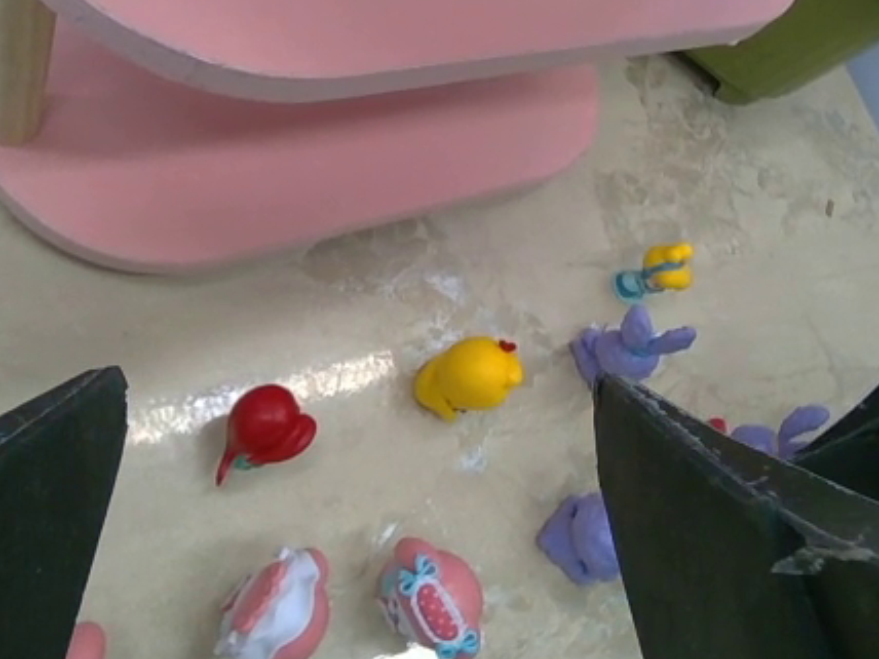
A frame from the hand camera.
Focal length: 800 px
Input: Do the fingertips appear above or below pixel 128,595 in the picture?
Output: The fingertips appear above pixel 128,595 in the picture.
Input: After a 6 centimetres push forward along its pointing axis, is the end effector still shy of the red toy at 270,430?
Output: yep
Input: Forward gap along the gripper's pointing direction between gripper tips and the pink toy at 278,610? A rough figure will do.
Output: Projected onto the approach axis, the distance from the fingertips to the pink toy at 278,610 comes to 2 centimetres.
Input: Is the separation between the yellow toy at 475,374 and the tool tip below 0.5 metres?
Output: yep
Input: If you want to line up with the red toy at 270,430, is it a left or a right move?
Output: Relative to my fingers, the red toy at 270,430 is on my left.
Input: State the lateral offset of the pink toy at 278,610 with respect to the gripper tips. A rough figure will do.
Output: The sideways correction needed to align the end effector with the pink toy at 278,610 is 4 centimetres to the left.
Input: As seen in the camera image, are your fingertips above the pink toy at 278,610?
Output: Yep.
